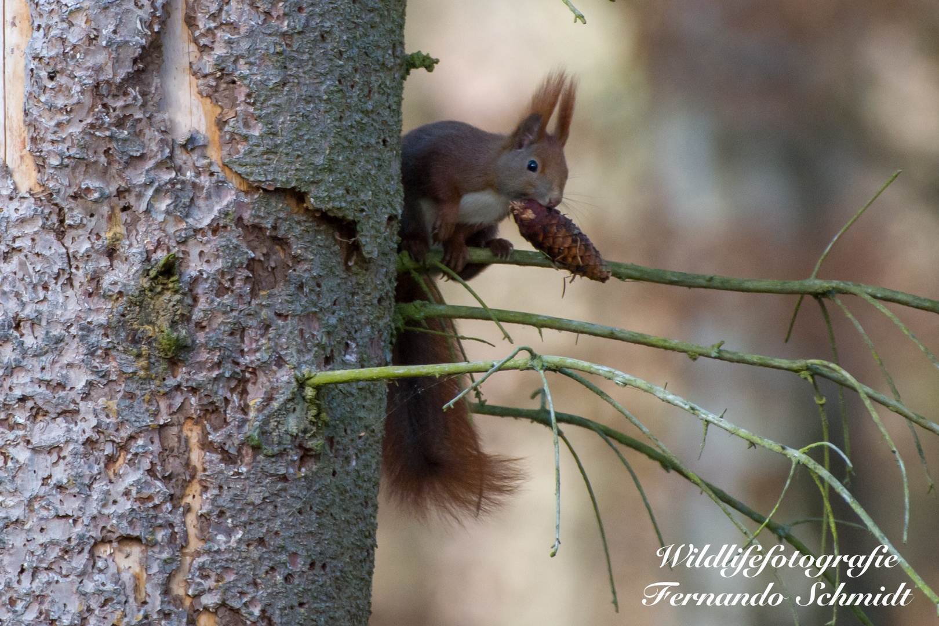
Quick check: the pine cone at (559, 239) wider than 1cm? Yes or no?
yes
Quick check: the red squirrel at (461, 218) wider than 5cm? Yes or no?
yes
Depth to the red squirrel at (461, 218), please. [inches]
41.2in
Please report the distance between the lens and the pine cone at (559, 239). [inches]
32.4in
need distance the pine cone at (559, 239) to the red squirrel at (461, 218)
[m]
0.234m
